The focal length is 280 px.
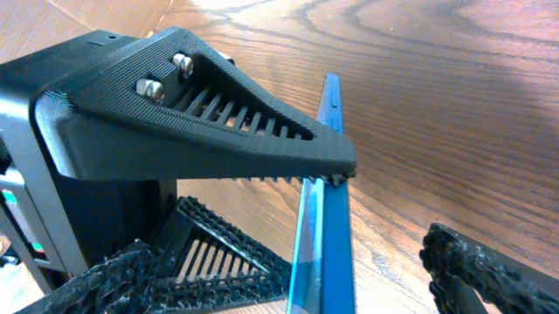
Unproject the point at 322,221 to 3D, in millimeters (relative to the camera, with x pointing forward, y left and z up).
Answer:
(73, -12, -17)

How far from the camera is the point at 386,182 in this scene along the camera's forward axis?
242 millimetres

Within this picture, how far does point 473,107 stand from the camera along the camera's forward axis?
0.224m

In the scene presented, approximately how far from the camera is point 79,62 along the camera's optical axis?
0.070 metres

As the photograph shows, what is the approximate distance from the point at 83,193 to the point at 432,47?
0.970 ft

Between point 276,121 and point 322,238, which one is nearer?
point 322,238

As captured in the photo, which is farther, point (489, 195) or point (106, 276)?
point (489, 195)

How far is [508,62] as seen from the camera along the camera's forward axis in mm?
222

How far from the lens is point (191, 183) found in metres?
0.399

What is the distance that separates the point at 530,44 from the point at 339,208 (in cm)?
25.1

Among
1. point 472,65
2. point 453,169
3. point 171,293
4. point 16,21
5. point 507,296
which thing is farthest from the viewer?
point 16,21

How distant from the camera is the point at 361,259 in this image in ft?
0.755

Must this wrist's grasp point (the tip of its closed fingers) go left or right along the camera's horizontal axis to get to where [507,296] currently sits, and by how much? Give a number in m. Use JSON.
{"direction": "right", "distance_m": 0.050}

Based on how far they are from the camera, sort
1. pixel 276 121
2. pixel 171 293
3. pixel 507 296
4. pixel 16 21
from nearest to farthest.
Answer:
pixel 507 296, pixel 276 121, pixel 171 293, pixel 16 21

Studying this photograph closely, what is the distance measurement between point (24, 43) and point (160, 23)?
29.3 centimetres

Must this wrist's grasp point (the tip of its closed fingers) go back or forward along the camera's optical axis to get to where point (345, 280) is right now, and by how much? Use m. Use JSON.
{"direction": "back", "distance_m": 0.034}

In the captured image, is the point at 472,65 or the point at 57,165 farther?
the point at 472,65

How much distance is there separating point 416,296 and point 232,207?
207mm

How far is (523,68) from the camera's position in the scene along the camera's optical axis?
0.215 meters

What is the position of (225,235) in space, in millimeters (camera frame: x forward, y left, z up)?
(147, 27, -42)

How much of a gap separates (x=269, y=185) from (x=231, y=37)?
0.307 meters

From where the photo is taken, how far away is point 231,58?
460 mm

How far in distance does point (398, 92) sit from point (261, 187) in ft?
0.565

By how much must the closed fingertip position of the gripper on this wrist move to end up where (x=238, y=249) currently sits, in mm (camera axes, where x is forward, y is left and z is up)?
(47, 19, -12)

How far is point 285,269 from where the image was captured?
0.138 m

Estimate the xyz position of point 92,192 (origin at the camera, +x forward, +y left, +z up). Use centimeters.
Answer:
(8.4, 5.5, -1.1)

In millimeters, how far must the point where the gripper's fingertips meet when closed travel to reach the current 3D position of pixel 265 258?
49
